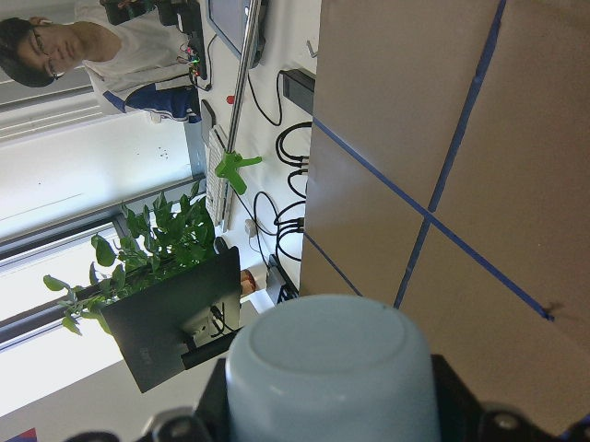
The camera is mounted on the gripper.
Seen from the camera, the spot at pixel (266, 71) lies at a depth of 33.7 inches.
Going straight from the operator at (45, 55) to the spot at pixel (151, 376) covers 36.7 inches.
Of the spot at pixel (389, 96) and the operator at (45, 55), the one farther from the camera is the operator at (45, 55).
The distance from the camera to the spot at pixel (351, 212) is 25.0 inches.
